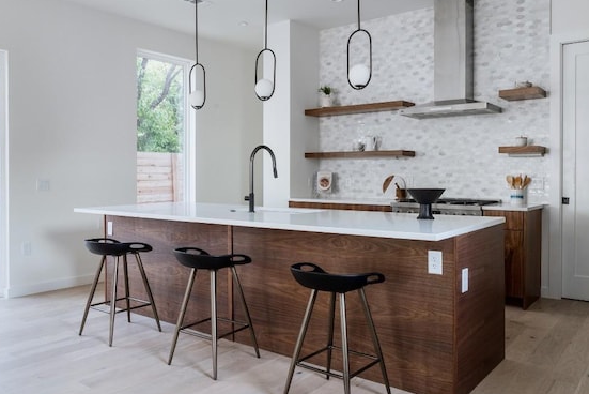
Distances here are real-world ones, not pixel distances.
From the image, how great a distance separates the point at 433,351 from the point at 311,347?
2.52 feet

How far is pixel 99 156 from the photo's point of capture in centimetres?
554

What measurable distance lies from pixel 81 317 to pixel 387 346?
256 cm

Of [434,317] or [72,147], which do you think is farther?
[72,147]

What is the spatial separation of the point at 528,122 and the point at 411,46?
4.79 ft

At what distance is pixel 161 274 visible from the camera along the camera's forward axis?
13.1ft

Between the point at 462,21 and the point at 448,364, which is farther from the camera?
the point at 462,21

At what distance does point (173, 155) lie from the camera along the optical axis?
255 inches

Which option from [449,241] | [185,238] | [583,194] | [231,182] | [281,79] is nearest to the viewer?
[449,241]

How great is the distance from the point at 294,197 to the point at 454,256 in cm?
351

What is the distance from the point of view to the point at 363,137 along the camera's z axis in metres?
5.90

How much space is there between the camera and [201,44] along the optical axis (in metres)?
6.62

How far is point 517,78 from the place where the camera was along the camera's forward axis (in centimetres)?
487

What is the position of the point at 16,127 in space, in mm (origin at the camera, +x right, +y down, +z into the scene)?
(-2547, -631, 4849)

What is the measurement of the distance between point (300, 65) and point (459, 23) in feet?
5.91

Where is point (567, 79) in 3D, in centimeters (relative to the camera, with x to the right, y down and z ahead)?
(240, -103, 464)

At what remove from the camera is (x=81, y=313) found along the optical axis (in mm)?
4278

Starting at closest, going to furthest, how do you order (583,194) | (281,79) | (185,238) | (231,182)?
(185,238) → (583,194) → (281,79) → (231,182)

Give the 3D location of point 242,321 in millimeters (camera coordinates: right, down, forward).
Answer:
(-337, 803, 3387)

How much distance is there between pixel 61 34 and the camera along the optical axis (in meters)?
5.20

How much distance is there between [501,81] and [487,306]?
277 cm

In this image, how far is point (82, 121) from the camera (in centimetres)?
538

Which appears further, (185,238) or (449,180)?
(449,180)
